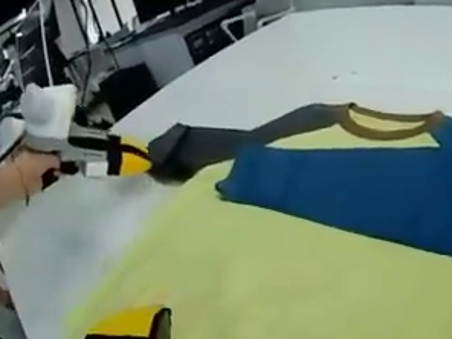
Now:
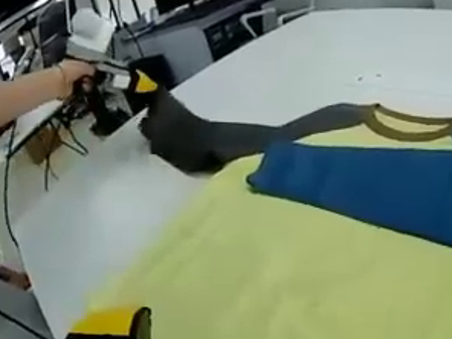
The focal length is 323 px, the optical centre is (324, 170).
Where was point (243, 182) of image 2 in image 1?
[213, 190]
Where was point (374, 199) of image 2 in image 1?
[348, 202]
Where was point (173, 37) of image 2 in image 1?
[154, 45]
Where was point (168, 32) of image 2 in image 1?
[150, 41]
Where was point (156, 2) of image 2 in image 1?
[137, 11]
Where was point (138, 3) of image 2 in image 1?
[120, 13]
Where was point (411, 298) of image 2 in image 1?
[387, 308]
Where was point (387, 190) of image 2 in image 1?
[360, 192]
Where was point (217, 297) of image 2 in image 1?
[188, 310]
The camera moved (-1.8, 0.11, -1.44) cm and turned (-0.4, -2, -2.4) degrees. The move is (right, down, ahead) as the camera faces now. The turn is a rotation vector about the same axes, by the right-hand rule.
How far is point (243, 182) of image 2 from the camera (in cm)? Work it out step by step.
In image 1: (213, 190)
Lens distortion: too large to triangulate
Estimated depth ≈ 37.3 cm
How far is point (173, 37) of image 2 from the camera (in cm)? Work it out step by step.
In image 1: (154, 45)
Lens distortion: too large to triangulate
Estimated depth ≈ 209.8 cm
